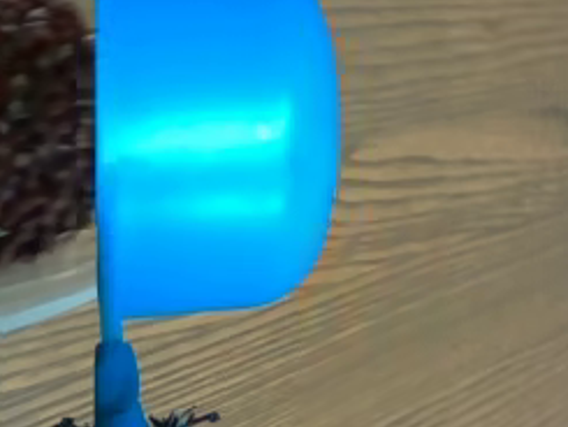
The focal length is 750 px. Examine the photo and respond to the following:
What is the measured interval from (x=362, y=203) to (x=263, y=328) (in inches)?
3.73

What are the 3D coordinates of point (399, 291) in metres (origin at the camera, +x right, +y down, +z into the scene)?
(0.065, 0.045, 0.458)

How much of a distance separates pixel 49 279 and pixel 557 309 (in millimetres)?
456

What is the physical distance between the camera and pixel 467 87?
1.603 ft

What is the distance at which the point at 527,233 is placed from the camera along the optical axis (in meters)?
0.552

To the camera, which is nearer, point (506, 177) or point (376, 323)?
point (376, 323)

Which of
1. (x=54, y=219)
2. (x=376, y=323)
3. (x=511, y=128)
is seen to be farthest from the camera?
(x=511, y=128)

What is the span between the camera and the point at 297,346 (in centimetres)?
40.1

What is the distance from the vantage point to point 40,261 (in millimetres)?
234

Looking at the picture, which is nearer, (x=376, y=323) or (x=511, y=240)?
(x=376, y=323)

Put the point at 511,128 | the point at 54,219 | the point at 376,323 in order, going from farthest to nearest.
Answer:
1. the point at 511,128
2. the point at 376,323
3. the point at 54,219

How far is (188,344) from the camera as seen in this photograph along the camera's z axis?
350 mm

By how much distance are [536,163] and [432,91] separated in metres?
0.128

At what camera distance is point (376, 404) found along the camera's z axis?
1.485 ft

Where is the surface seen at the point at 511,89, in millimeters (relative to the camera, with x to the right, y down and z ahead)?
(145, -81, 523)

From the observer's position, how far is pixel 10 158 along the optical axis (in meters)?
0.224

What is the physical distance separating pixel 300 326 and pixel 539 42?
0.277 m

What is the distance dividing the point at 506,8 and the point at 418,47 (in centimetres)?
9.7

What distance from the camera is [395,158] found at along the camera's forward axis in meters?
0.445

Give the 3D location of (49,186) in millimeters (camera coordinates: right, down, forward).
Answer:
(-76, -9, 235)

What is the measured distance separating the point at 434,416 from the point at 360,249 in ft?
0.439

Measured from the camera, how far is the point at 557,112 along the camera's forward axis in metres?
0.568

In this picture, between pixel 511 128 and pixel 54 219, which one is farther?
pixel 511 128
